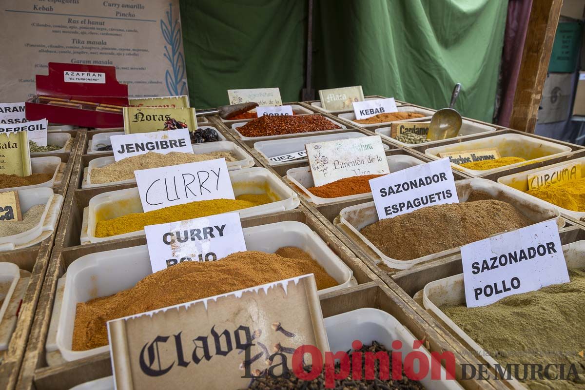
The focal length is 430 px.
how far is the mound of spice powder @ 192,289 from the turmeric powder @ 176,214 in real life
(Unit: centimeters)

In the real scene, the turmeric powder @ 176,214 and the mound of spice powder @ 192,289 are separated by 18.6cm, point to point.

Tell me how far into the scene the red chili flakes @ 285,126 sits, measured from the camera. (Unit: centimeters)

Relative to the camera, the red chili flakes @ 285,126 sits at a depth of 102.4cm.

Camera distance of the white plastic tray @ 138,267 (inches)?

The camera sees the white plastic tray @ 138,267 at a depth of 22.2in.

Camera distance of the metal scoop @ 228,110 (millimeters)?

From the lens, the metal scoop @ 228,110 is about 1140mm away.

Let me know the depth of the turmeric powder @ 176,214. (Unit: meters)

From the lens, the turmeric powder @ 176,214 is about 0.653m away.

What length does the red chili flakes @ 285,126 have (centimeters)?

At its longest, the red chili flakes @ 285,126 measures roughly 24.0cm.

